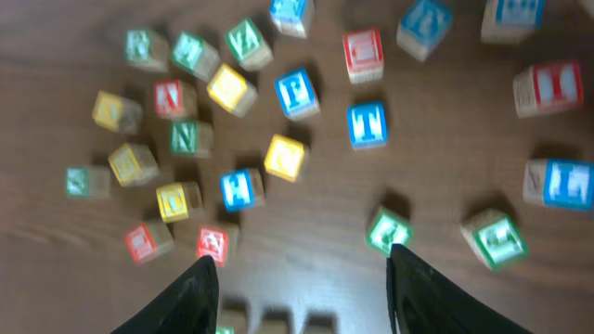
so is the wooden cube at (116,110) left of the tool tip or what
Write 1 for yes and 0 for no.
1
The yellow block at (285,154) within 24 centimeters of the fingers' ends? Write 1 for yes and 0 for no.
1
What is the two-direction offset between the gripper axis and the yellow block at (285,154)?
Left 0.009 meters and down 0.030 meters.
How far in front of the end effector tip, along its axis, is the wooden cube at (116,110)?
About 0.232 meters.
